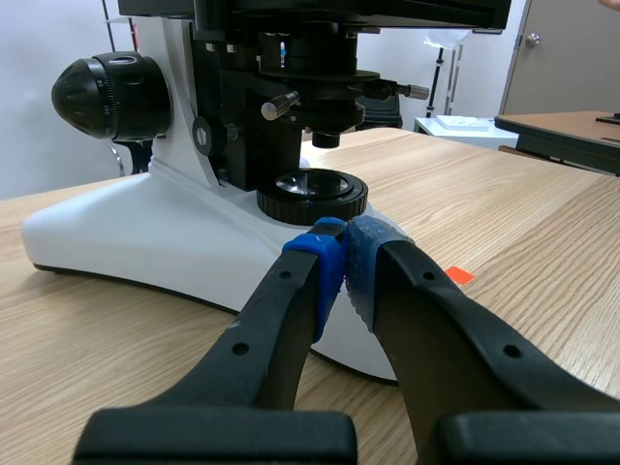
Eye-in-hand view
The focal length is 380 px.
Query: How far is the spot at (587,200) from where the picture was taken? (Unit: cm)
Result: 45.8
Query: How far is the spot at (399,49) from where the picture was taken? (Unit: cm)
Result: 238.2
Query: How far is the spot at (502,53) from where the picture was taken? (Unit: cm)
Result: 260.3
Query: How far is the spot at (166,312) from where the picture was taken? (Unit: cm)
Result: 24.7
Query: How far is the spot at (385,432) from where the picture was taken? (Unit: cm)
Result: 17.5
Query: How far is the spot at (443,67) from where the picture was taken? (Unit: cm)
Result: 247.3
